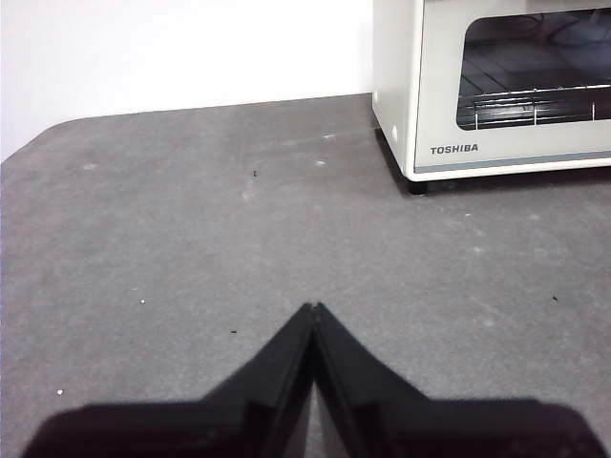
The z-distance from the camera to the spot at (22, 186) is 510mm.
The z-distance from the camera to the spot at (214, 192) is 463mm.
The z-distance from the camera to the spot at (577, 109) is 368mm.
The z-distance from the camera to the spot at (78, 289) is 340mm.
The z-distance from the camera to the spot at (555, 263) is 325mm.
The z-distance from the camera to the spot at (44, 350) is 289mm.
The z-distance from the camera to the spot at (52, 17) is 635mm.
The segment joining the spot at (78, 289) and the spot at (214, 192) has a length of 169mm.
